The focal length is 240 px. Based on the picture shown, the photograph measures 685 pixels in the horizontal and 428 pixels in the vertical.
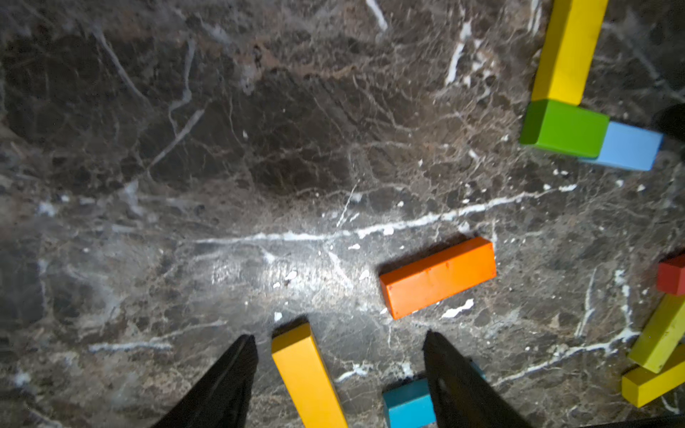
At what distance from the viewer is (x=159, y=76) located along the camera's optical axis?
0.13m

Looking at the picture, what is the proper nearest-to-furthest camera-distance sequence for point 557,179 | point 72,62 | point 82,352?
point 72,62
point 82,352
point 557,179

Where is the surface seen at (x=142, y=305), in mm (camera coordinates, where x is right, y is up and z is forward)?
(-124, -59, 154)

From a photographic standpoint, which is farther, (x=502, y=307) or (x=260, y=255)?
(x=502, y=307)

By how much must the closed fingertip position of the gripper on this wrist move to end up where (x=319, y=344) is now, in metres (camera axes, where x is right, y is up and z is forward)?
(-0.014, -0.048, 0.090)

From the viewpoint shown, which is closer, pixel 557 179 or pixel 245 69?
pixel 245 69

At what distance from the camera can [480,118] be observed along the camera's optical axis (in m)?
0.18

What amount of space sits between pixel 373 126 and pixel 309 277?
0.11 meters

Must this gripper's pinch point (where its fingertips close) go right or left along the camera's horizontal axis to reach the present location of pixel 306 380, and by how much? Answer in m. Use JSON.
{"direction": "left", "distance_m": 0.022}

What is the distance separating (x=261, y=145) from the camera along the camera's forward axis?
0.492ft

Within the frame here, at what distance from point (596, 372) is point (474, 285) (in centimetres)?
20.1

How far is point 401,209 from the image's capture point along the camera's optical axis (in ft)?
0.58

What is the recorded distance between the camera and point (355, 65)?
152 mm

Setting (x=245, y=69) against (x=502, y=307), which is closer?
(x=245, y=69)

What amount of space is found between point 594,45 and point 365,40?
0.16 meters

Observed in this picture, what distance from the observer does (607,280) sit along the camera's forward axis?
234 millimetres

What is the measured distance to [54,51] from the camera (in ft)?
0.40

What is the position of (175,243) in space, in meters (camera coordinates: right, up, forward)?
(-0.101, -0.021, 0.151)

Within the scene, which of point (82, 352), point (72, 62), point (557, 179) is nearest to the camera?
point (72, 62)

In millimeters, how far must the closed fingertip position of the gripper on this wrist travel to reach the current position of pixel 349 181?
98

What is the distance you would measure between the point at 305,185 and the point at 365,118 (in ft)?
0.19

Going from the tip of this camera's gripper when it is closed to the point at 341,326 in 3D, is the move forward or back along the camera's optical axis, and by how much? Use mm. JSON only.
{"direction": "forward", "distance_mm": 91}

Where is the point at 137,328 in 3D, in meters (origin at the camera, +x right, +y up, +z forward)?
(-0.129, -0.073, 0.156)

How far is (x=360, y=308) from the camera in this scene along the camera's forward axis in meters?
0.19

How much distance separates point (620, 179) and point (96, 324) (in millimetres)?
416

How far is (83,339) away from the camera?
0.15 metres

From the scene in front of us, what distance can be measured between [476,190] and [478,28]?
105 millimetres
